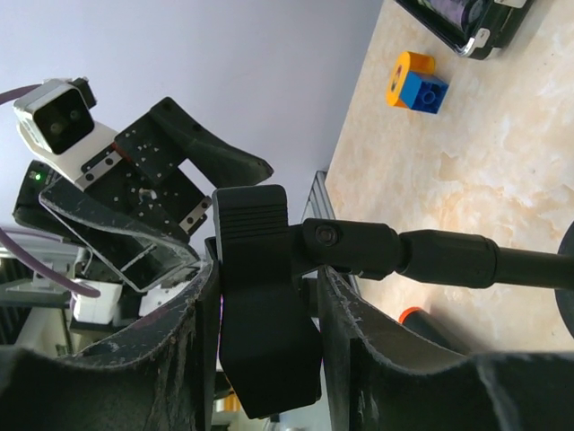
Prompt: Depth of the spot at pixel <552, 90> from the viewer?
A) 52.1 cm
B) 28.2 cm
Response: B) 28.2 cm

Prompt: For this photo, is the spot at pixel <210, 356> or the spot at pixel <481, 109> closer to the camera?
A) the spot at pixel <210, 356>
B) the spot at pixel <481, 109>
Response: A) the spot at pixel <210, 356>

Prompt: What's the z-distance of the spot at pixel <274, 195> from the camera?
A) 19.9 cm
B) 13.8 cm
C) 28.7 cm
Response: B) 13.8 cm

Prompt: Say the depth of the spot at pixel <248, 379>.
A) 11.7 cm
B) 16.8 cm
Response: A) 11.7 cm

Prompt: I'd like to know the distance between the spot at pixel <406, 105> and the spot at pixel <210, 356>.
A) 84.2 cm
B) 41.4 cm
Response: B) 41.4 cm

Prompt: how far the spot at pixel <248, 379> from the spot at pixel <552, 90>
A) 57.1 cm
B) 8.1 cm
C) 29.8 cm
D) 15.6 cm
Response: C) 29.8 cm

